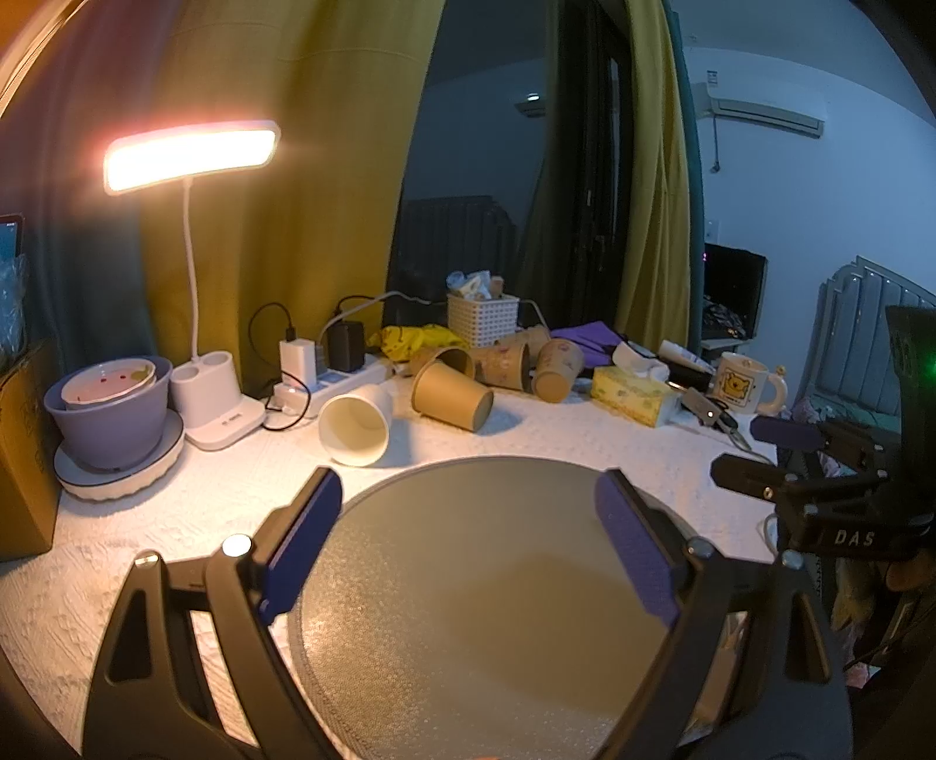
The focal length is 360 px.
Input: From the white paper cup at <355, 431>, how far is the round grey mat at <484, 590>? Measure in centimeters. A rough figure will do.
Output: 20 centimeters.
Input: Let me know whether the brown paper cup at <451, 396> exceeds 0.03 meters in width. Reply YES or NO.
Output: YES.
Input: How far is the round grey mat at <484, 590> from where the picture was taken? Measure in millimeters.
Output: 201 millimeters.
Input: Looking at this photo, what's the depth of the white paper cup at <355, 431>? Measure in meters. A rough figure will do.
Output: 0.34 meters.
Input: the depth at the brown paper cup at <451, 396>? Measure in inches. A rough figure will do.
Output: 16 inches.
